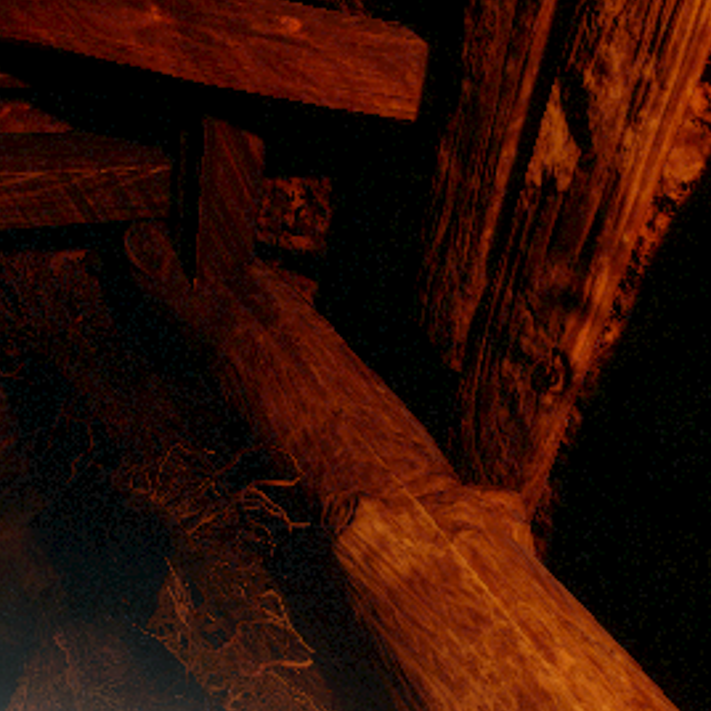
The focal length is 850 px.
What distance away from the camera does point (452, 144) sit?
65.9 inches

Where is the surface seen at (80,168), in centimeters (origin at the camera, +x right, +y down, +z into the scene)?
(-72, -48, 217)

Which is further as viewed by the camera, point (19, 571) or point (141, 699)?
point (19, 571)

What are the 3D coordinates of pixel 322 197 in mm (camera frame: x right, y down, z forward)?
(-100, -430, 2361)

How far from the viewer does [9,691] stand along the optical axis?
10.7ft

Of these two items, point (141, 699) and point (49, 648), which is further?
point (49, 648)

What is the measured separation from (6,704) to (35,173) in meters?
2.17

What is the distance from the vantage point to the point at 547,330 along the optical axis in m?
1.52

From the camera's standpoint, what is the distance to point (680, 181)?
5.16ft

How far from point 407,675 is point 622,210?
0.82 m

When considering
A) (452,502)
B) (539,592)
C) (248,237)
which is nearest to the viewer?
(539,592)

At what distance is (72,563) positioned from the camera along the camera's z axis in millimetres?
3127

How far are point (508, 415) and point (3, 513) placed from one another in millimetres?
2078

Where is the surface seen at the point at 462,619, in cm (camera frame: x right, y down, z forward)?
(17, 44, 139)

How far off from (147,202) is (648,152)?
142 cm

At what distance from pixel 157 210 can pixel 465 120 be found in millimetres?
1031

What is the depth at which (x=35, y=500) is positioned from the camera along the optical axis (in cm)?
298

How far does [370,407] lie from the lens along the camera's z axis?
5.98 ft

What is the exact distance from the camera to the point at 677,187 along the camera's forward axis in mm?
1581

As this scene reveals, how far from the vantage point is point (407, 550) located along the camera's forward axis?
4.89ft

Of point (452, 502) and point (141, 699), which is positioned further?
point (141, 699)

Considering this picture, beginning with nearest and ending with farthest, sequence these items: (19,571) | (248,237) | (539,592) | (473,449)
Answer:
(539,592) → (473,449) → (248,237) → (19,571)

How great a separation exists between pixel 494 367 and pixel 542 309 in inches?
7.1
